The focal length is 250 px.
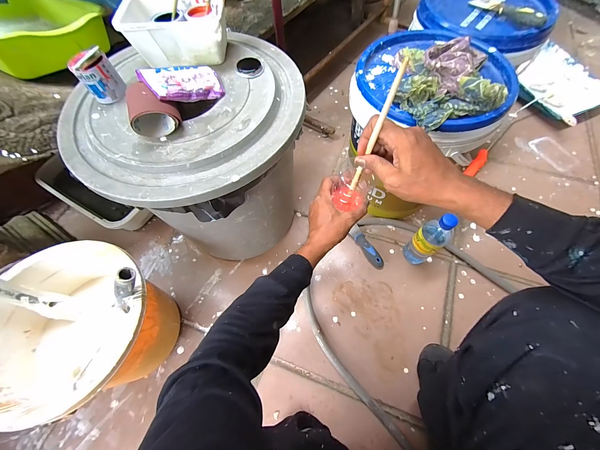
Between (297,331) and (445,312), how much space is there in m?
0.383

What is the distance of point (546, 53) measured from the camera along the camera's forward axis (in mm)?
996

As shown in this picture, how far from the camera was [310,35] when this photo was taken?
1.241 metres

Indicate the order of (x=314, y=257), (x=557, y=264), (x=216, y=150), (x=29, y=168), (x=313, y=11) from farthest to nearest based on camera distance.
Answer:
(x=313, y=11), (x=29, y=168), (x=314, y=257), (x=216, y=150), (x=557, y=264)

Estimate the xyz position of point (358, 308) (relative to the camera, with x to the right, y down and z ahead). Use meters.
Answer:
(0.153, 0.219, 0.664)

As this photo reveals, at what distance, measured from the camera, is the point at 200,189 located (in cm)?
36.7

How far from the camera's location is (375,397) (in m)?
0.575

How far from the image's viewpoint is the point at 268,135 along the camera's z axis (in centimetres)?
41.6

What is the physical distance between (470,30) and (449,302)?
647 millimetres

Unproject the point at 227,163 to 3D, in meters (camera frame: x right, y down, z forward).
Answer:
(-0.113, -0.095, 0.393)

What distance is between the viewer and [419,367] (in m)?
0.585

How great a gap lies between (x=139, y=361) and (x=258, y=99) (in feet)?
1.773

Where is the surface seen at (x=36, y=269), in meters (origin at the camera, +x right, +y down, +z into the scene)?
(-0.514, 0.087, 0.494)

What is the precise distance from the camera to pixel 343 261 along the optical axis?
2.380 feet

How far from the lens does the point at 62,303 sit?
52.9cm

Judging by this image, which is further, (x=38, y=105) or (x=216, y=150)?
(x=38, y=105)

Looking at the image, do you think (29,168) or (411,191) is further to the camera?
(29,168)

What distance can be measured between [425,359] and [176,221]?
0.628 m

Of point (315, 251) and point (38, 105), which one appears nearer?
point (315, 251)

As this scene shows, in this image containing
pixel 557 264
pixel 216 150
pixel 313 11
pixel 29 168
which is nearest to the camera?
pixel 557 264

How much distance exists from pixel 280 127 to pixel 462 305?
0.630 metres

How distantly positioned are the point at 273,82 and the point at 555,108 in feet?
3.305

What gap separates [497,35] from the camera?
555mm
